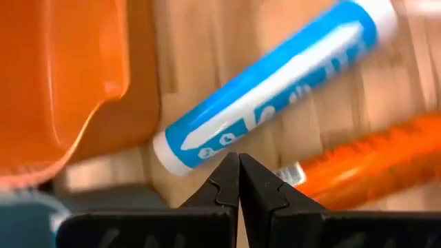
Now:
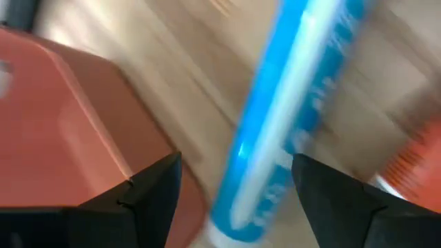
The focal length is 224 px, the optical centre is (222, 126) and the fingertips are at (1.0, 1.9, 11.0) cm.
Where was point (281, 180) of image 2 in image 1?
[236, 132]
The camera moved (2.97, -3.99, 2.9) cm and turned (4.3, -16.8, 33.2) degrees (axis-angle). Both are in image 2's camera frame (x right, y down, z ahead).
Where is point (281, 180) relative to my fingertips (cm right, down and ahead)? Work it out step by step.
In image 1: (236, 132)
Lens distortion: small
Without the rotation = (236, 132) rotated by (-4.3, 16.8, -33.2) degrees = (308, 120)
Parallax in y = 120 − 180 = -60 px
Pixels from centre = 120 − 126 = -6 px
Depth = (focal length × move down − pixels from centre × move ahead) ÷ parallax = (224 × (-3.99) − (-6) × 2.9) ÷ (-60) = (-893.76 − (-17.4)) ÷ (-60) = -876.36 ÷ (-60) = 14.6 cm
Right of the camera = (x − centre x) × depth ÷ focal length = (281 − 222) × 14.6 ÷ 224 = 3.8 cm
Down from the camera = (y − centre y) × depth ÷ focal length = (180 − 126) × 14.6 ÷ 224 = 3.5 cm
From the fingertips = (right, down, depth) − fingertips = (3.8, 3.5, 14.6) − (1.0, 1.9, 11.0) = (2.8, 1.6, 3.6) cm
Is that point where the fingertips would close? no
